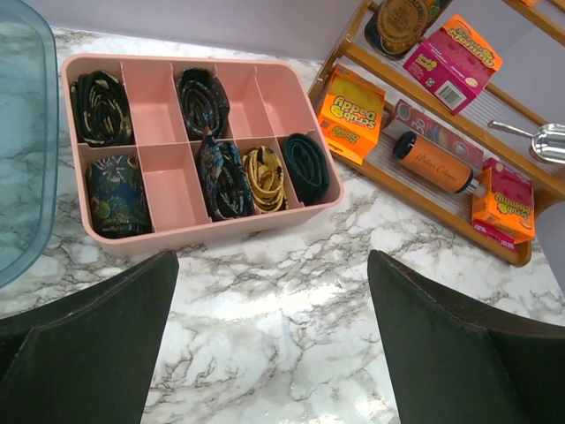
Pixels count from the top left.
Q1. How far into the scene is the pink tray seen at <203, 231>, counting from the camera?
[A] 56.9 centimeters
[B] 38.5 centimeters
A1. B

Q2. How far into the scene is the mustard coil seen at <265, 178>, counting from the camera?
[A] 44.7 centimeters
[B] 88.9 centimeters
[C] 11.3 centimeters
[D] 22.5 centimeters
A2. A

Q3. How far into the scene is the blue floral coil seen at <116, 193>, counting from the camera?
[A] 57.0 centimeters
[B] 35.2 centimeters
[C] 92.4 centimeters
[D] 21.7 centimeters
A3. B

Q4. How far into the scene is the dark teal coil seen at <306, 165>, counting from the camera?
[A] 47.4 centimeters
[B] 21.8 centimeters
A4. A

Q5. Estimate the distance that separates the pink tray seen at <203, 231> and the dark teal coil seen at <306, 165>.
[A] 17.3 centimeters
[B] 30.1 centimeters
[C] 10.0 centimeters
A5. A

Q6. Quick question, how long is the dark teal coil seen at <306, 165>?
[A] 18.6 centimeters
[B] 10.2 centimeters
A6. B

